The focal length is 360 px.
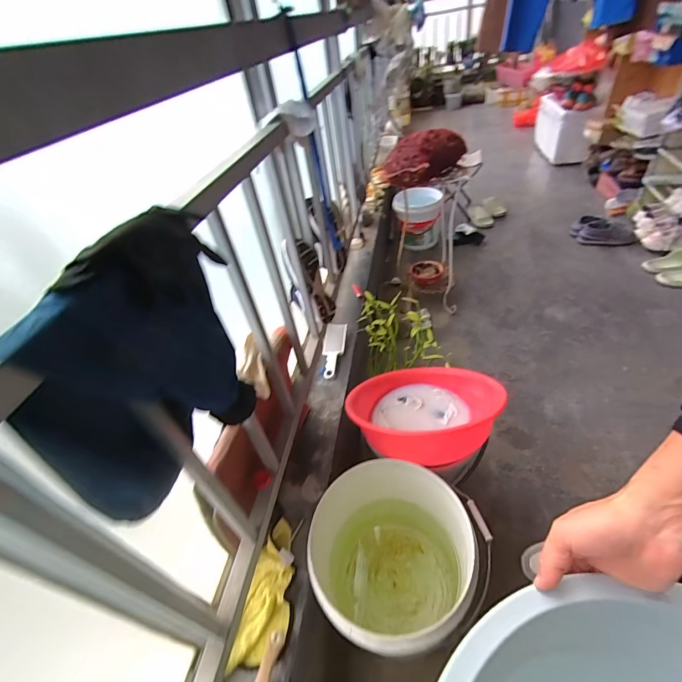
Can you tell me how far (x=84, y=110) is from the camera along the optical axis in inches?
13.86

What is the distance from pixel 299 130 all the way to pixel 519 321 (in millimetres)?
1175

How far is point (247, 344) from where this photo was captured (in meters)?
0.669

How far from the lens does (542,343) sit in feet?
4.559

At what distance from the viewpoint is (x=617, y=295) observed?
1.543 metres

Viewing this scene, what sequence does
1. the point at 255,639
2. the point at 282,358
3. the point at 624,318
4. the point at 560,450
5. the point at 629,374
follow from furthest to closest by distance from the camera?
the point at 624,318
the point at 629,374
the point at 560,450
the point at 282,358
the point at 255,639

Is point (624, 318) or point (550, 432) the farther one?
point (624, 318)

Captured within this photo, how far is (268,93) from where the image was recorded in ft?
2.311

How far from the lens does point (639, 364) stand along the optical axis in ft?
4.107

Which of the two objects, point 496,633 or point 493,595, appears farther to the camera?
point 493,595

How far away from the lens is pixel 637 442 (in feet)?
3.443

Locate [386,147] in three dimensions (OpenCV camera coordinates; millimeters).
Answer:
(275, -1157, 2165)

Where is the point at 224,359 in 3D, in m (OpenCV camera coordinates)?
(-0.134, 0.021, 0.421)

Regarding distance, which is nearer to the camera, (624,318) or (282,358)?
(282,358)

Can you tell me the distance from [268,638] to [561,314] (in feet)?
4.877

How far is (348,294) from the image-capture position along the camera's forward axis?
1.324m

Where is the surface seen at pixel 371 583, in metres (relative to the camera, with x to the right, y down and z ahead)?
(0.072, 0.570, 0.868)

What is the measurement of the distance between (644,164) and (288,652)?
2.531 meters

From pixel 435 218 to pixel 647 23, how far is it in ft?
4.117

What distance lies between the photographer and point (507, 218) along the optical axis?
83.66 inches

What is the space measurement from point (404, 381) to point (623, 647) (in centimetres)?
68.4

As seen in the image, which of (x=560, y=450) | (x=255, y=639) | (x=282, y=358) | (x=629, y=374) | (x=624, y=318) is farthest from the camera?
(x=624, y=318)

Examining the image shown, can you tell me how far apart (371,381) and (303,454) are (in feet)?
0.823
